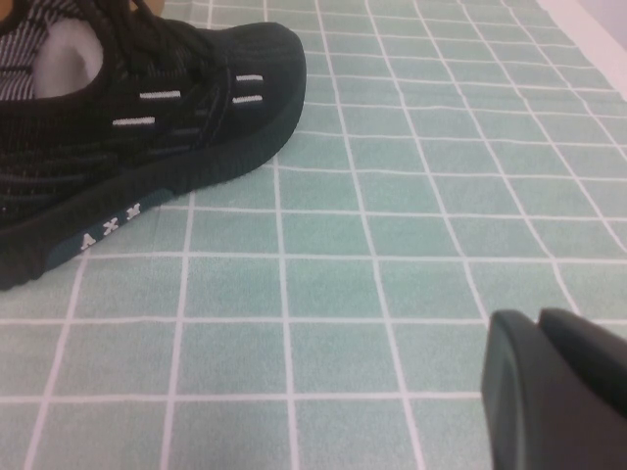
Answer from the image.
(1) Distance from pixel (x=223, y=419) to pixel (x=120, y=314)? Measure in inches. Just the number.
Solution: 2.8
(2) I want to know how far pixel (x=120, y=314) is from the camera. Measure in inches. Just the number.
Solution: 10.5
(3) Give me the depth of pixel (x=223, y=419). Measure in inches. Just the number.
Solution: 9.2
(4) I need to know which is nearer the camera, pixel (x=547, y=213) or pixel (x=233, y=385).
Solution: pixel (x=233, y=385)
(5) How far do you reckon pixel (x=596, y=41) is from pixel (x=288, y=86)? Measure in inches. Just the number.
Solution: 13.3
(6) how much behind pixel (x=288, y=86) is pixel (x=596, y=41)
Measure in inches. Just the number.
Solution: 7.4
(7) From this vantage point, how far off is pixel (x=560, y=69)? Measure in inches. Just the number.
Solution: 19.1
